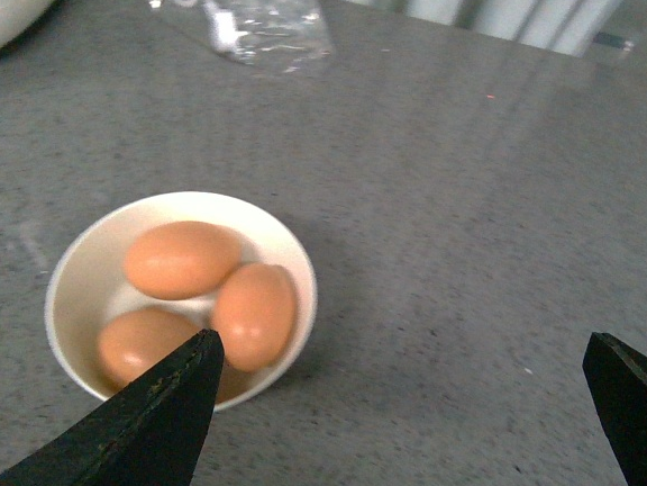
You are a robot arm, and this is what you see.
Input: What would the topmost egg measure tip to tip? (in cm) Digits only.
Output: 6
